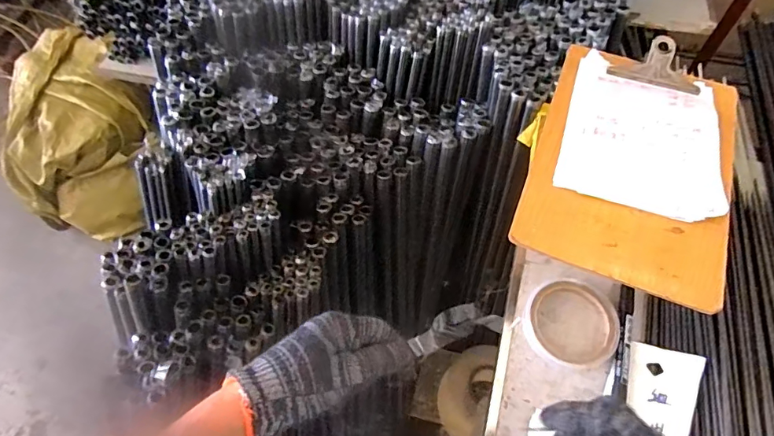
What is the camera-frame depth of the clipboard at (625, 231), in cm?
47.8
